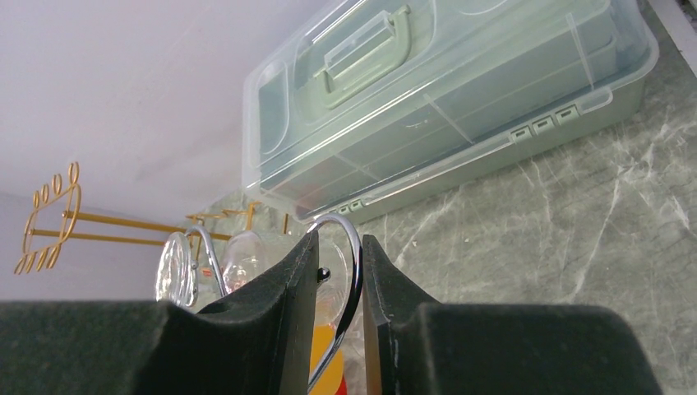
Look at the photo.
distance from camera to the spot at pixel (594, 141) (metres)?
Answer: 0.390 metres
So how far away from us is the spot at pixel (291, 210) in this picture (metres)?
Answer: 0.482 metres
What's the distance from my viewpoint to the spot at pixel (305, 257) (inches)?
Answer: 4.4 inches
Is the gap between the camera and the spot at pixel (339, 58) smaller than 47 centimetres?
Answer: yes
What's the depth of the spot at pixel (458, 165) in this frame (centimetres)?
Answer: 37.1 centimetres
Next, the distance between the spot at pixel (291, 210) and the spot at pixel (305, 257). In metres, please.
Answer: 0.376 metres
